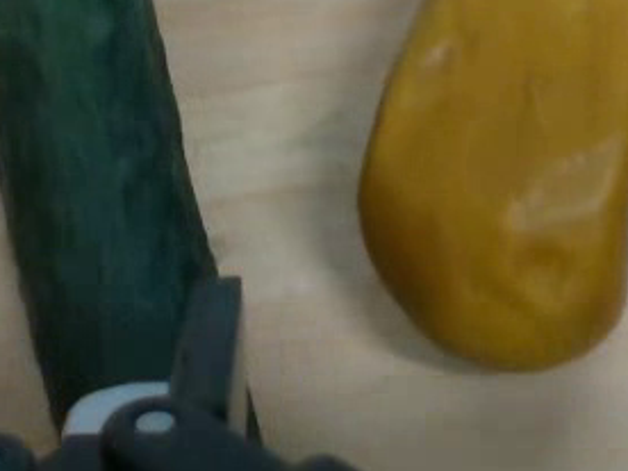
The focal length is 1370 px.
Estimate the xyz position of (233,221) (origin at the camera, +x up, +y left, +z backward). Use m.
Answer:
(0.003, 0.018, -0.298)

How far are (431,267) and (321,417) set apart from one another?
4.9 cm

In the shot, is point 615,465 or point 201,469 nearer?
point 201,469

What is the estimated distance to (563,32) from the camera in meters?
0.26

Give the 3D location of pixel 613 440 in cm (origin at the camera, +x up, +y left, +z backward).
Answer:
(-4.1, -6.1, -28.2)

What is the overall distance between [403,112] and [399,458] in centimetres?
7.3

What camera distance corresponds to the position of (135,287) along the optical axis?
0.842ft

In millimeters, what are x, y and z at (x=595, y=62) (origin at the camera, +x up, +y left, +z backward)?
(32, -52, -254)

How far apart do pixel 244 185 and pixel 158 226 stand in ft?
0.14

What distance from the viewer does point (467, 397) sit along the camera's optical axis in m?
0.29

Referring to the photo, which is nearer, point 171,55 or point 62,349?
point 62,349

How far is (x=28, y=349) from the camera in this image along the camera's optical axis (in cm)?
29.3

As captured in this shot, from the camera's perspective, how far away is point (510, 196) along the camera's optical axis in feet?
0.82

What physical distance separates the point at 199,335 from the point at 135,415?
27mm

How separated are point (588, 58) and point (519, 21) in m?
0.01

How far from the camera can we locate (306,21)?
31.1 cm

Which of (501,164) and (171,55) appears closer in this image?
(501,164)

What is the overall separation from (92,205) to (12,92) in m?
0.03

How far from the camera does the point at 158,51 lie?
282 mm

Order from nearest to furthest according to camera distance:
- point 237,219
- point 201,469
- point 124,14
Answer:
point 201,469 → point 124,14 → point 237,219

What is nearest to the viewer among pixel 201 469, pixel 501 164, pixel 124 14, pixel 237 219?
pixel 201 469

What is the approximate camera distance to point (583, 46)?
0.26 m

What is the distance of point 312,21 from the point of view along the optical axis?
311 mm
